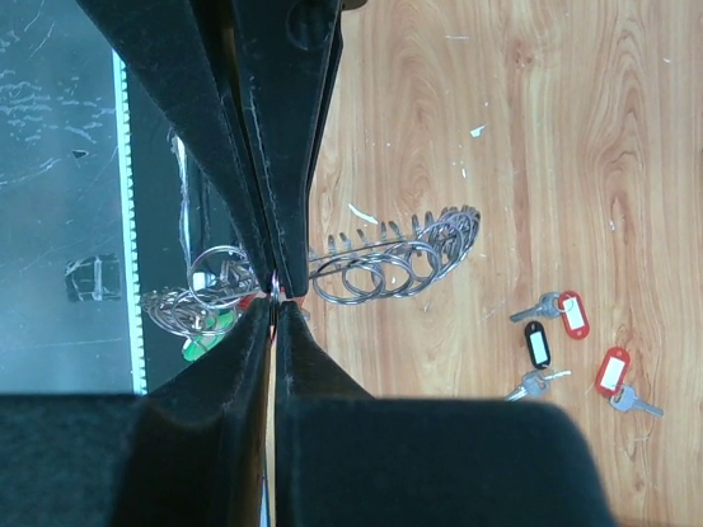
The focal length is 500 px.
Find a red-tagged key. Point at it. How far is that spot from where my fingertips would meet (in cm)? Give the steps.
Where the fingertips would meet: pixel (274, 313), depth ≈ 14.9 cm
Red-tagged key: pixel (618, 358), depth ≈ 48.0 cm
Forward = object depth − fingertip depth = 48.0 − 14.9 = 33.1 cm
Right of the fingertips ≈ 32.2 cm
Down from the fingertips ≈ 8.9 cm
Total distance = √(forward² + right² + down²) = √(33.1² + 32.2² + 8.9²) = 47.0 cm
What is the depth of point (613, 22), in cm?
47.3
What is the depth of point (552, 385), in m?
0.486
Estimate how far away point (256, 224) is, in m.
0.122
